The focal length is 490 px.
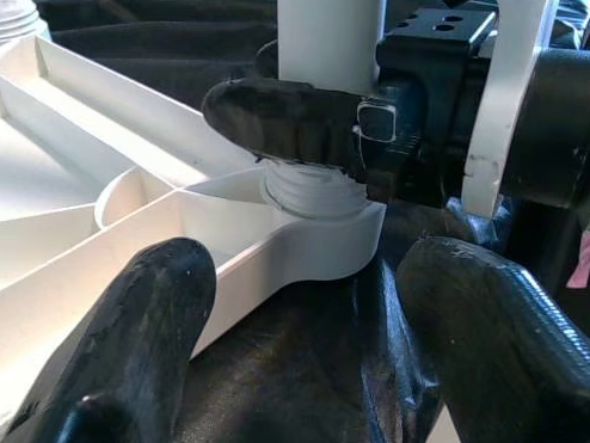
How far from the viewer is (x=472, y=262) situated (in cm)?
8.1

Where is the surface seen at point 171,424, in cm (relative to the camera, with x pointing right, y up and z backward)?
(-1.9, -3.2, -7.5)

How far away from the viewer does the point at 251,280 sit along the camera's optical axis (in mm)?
174

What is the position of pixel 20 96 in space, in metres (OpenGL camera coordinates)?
(-0.154, 0.071, -0.267)

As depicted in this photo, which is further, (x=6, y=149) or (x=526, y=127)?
(x=6, y=149)

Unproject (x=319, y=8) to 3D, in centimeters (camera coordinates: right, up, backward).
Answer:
(0.7, 6.2, -14.4)

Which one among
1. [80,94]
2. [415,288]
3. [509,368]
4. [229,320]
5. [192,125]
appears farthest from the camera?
[80,94]

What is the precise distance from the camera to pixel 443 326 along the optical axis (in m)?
0.086

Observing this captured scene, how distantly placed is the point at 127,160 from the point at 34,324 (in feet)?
0.269

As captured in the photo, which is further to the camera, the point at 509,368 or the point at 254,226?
the point at 254,226

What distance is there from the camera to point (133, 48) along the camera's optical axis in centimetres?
36.5

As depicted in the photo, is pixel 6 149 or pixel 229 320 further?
pixel 6 149

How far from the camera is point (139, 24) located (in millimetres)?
400

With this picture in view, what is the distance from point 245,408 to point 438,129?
0.105 meters

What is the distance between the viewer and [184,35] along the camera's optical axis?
38.1 cm

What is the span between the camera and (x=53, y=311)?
0.512ft

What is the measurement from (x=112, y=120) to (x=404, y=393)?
22.1cm

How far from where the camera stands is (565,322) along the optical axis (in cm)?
6.6

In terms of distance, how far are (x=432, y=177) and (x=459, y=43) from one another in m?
0.037

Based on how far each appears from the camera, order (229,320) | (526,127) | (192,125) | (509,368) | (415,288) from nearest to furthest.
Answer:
(509,368) < (415,288) < (526,127) < (229,320) < (192,125)

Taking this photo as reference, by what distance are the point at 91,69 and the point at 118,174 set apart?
111 mm

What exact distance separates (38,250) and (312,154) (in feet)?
0.357

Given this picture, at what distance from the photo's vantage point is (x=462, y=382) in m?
0.079
